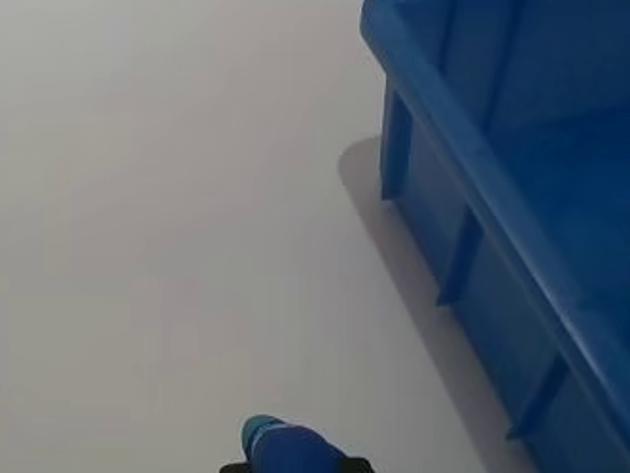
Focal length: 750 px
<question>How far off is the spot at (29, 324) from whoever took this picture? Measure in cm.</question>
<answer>22.3</answer>
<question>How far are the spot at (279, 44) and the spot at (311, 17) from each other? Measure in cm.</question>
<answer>2.2</answer>
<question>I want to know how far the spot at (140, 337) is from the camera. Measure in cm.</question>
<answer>22.2</answer>
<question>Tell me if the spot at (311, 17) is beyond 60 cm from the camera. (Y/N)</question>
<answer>N.</answer>
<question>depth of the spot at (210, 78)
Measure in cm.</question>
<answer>29.1</answer>
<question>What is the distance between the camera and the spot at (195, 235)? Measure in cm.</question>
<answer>24.5</answer>
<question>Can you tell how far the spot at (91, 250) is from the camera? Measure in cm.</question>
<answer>24.0</answer>
